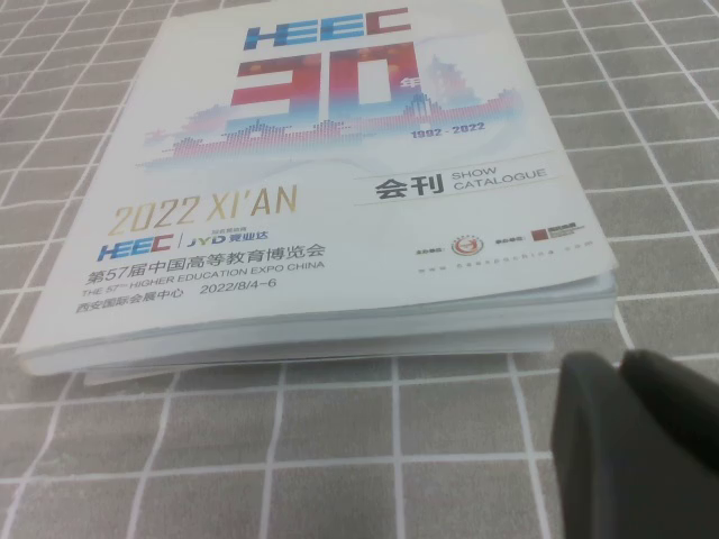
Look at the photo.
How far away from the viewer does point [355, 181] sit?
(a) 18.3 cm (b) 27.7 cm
(b) 27.7 cm
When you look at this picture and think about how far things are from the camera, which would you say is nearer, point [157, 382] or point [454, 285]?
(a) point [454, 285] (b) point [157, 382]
(a) point [454, 285]
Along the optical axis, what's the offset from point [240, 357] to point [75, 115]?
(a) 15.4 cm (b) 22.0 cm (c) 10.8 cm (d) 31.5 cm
(b) 22.0 cm
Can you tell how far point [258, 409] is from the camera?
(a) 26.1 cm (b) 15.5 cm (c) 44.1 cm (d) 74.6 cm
(a) 26.1 cm
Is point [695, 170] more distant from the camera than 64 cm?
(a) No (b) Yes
(a) No
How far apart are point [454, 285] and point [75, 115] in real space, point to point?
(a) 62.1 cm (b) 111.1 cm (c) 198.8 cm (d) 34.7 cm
(d) 34.7 cm
